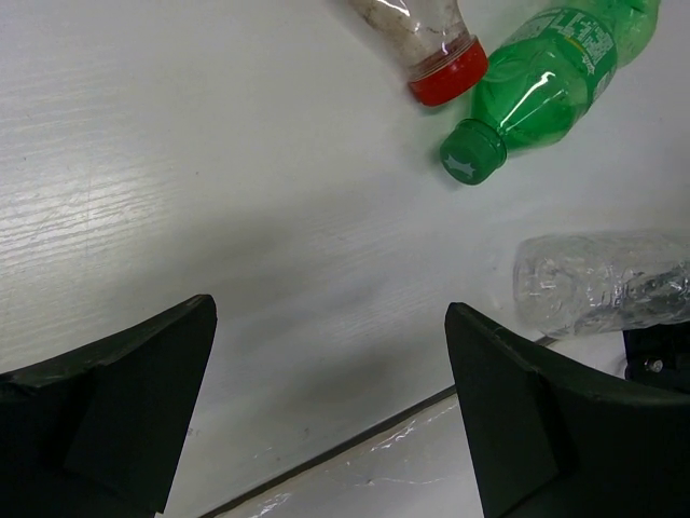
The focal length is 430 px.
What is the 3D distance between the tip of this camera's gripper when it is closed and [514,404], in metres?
0.076

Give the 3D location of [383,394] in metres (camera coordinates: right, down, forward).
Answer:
(0.022, 0.077, 0.247)

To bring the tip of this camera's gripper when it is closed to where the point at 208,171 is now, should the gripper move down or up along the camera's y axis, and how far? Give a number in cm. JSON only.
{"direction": "up", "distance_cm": 6.1}

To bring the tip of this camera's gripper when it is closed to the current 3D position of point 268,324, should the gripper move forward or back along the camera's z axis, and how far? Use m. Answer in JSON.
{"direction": "forward", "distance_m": 0.070}

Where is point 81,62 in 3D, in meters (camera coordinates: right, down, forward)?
(-0.115, -0.088, 0.183)

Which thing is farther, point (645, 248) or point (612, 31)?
point (645, 248)

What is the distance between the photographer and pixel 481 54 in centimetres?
21.8

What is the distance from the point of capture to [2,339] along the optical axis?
17.7 cm

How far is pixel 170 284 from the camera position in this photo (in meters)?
0.201

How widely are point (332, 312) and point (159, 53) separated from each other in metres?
0.152

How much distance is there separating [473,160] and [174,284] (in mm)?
163

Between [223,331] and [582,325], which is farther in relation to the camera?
[582,325]

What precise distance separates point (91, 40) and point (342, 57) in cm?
11.9

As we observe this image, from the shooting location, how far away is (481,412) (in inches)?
4.25

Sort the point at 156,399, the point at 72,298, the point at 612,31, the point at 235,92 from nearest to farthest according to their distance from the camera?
the point at 156,399 → the point at 72,298 → the point at 235,92 → the point at 612,31

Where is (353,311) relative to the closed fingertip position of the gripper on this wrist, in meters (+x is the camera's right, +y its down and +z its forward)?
(0.011, 0.010, 0.088)

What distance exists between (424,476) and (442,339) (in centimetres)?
8.6

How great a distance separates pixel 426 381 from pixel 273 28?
21.4 centimetres

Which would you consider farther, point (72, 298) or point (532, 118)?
point (532, 118)

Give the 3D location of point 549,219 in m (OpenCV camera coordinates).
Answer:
(0.140, -0.030, 0.289)

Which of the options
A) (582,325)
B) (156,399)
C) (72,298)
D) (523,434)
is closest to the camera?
(523,434)

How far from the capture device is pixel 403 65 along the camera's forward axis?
234 millimetres

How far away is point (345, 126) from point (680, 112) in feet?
0.965

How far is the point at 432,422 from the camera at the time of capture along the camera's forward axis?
0.854ft

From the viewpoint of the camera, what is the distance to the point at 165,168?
197mm

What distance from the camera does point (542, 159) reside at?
0.284 m

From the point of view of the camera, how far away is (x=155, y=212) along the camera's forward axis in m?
0.197
